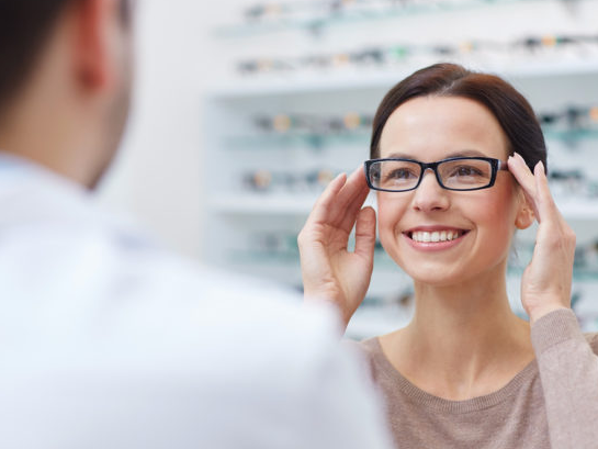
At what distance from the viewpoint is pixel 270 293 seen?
1.73 feet

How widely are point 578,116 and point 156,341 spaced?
272 centimetres

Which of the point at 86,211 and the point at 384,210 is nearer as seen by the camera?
the point at 86,211

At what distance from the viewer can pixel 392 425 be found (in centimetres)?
133

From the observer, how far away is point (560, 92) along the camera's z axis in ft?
10.1

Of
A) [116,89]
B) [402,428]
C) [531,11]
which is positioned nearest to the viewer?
[116,89]

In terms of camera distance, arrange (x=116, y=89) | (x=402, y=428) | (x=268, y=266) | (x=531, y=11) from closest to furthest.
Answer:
(x=116, y=89) → (x=402, y=428) → (x=531, y=11) → (x=268, y=266)

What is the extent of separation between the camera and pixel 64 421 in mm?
437

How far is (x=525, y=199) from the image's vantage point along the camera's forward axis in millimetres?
1468

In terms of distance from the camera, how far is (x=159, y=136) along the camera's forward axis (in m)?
3.70

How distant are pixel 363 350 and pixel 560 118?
182 centimetres

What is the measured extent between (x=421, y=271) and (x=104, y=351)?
0.97 meters

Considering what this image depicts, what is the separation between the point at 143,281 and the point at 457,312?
997 mm

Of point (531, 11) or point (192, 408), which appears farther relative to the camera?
point (531, 11)

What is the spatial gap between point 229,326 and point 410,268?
93cm

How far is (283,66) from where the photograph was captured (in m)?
3.56

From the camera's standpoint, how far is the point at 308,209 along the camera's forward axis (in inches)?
132

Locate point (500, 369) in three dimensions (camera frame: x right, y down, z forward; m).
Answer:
(0.35, 0.25, 1.37)

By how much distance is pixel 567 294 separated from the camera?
51.6 inches

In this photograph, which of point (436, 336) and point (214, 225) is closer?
point (436, 336)

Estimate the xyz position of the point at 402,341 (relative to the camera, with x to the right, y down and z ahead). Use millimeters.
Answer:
(187, 213, 1456)

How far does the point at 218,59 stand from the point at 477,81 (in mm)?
2711

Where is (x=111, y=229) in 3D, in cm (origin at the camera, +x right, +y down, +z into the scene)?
(-12, 0, 52)
